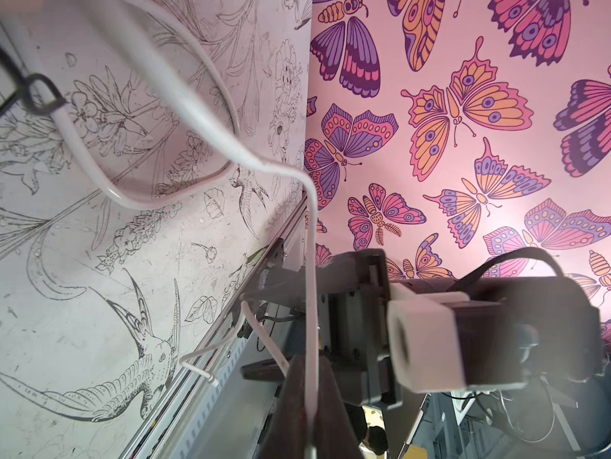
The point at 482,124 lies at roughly 52.1 centimeters from the camera.
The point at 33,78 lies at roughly 12.9 centimeters from the camera.
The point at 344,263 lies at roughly 18.1 centimeters from the camera.
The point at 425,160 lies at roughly 58.5 centimeters from the camera.
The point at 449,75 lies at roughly 50.3 centimeters from the camera.
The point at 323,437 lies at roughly 6.1 centimeters from the camera.
